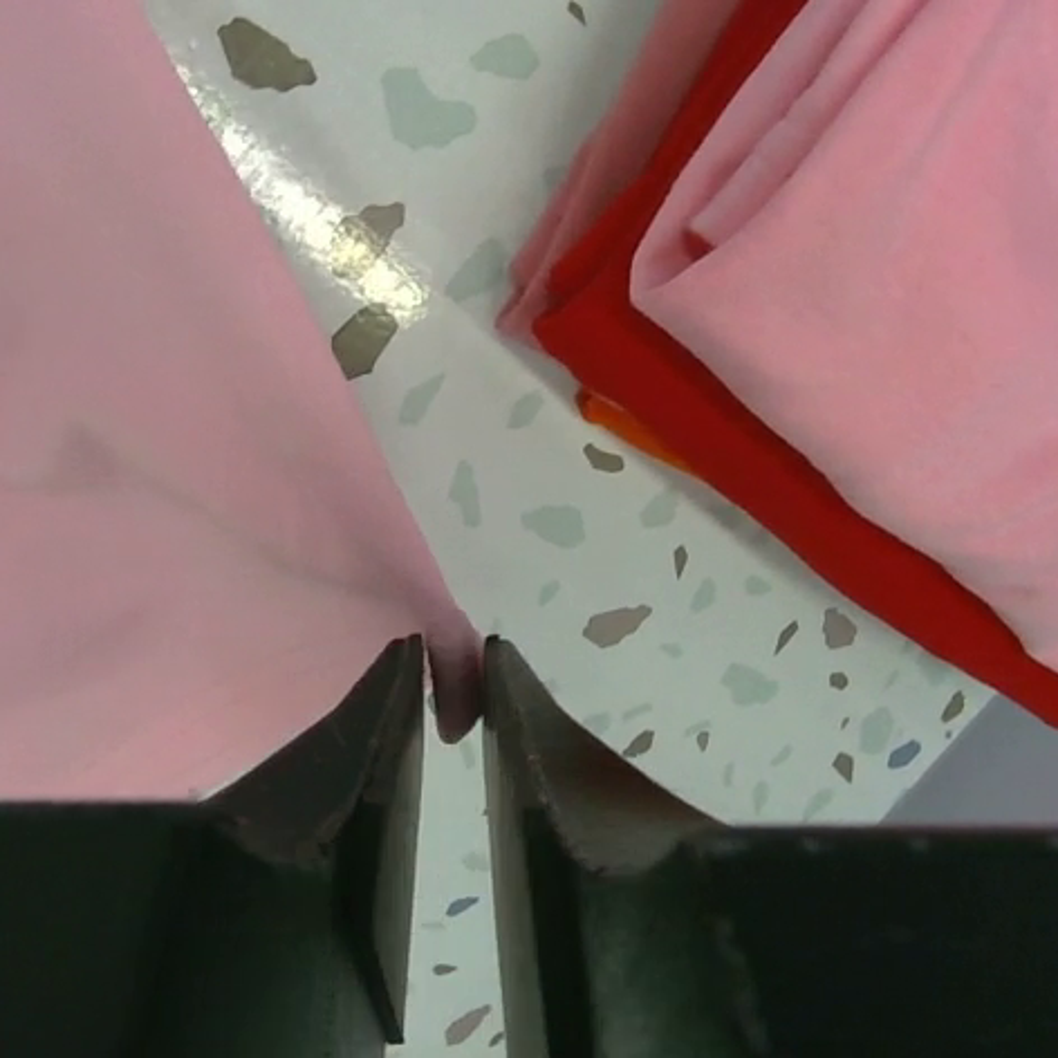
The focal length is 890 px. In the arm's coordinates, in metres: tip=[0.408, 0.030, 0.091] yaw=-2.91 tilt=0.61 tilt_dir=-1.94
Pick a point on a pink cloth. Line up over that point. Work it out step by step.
Pink cloth: pixel (68, 527)
Going straight down, the gripper lands at: (408, 606)
Offset right in the image ≈ -0.059 m
Offset up in the image ≈ 0.006 m
Image right, in the arm's axes = (cos(yaw), sin(yaw)) = (cos(-2.91), sin(-2.91)) = (-0.973, -0.230)
Image up, in the arm's axes = (-sin(yaw), cos(yaw)) = (0.230, -0.973)
Move = offset right * image right + offset up * image up = -0.059 * (-0.973, -0.230) + 0.006 * (0.230, -0.973) = (0.059, 0.008) m
New position = tip + move = (0.408, 0.030) + (0.059, 0.008) = (0.467, 0.038) m
Length of the move = sqrt(0.059^2 + 0.008^2) = 0.060 m
Lined up before moving (within 0.02 m)? 0.060 >= 0.02, so no
